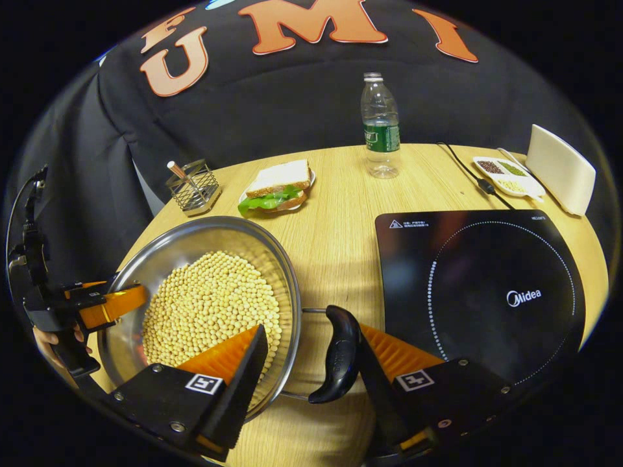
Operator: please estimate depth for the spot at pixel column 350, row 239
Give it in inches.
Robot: approx. 11.1 inches
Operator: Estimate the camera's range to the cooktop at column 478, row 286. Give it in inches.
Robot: approx. 5.3 inches
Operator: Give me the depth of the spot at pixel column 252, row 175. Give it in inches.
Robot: approx. 19.8 inches
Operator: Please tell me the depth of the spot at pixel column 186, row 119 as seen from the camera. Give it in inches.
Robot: approx. 19.0 inches
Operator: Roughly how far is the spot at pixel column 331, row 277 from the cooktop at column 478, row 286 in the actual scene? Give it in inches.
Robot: approx. 6.6 inches
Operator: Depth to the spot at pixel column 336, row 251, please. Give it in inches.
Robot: approx. 10.8 inches
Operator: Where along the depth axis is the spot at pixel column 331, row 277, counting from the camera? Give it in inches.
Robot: approx. 9.7 inches
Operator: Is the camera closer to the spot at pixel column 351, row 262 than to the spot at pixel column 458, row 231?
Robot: nope
